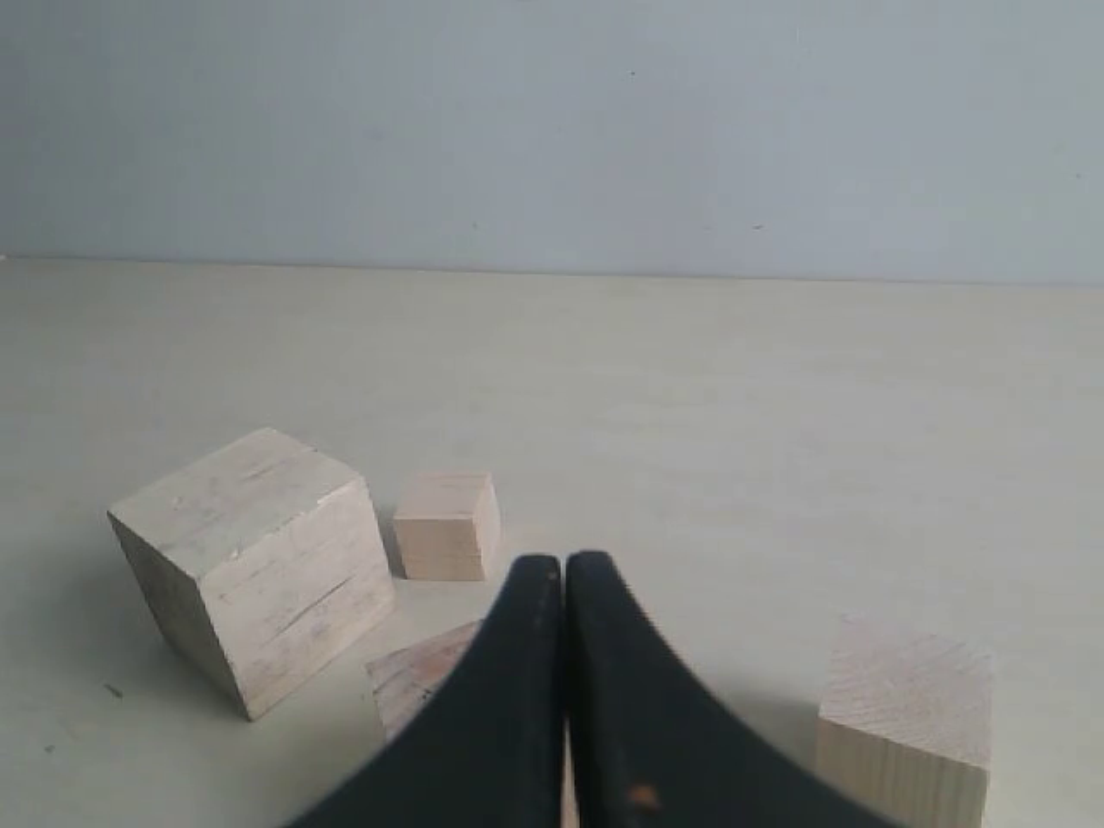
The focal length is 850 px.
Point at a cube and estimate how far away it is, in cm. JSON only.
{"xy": [254, 547], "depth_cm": 34.0}
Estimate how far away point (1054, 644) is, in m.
0.347
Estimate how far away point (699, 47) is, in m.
0.624
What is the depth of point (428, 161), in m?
0.741
